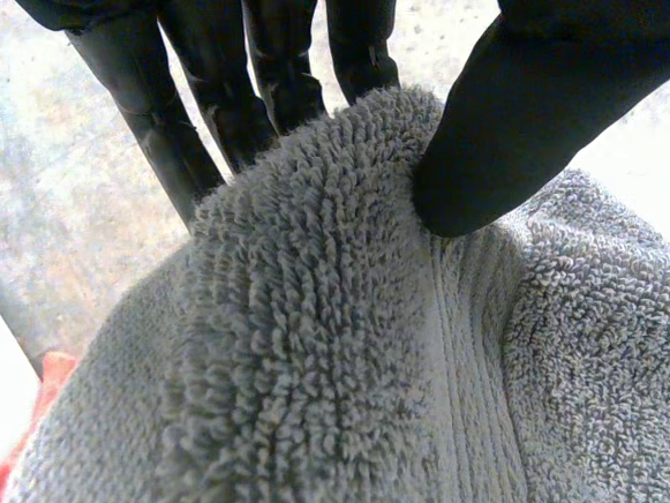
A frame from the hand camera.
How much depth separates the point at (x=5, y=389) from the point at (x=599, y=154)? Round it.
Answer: 0.21 metres
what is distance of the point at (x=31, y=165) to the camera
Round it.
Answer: 0.58 metres
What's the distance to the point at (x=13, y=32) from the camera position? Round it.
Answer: 0.55 metres
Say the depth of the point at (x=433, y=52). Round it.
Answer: 0.66 metres
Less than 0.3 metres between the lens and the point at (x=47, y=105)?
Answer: no
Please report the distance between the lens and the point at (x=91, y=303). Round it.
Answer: 0.62 metres
